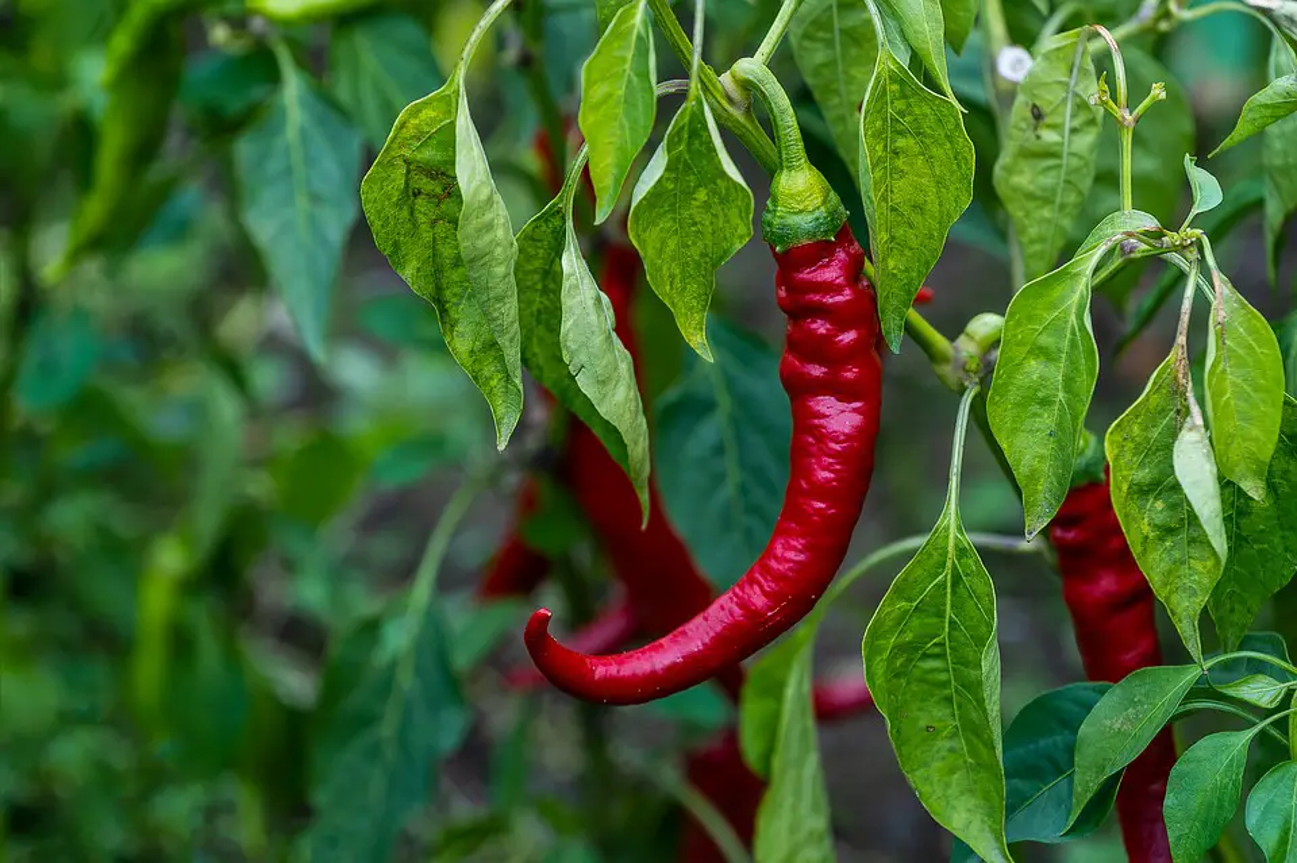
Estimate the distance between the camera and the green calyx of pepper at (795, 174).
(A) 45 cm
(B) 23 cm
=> (A)
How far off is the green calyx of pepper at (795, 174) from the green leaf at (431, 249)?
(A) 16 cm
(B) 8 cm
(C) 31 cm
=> (B)
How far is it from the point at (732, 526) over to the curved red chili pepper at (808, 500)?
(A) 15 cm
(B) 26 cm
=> (A)
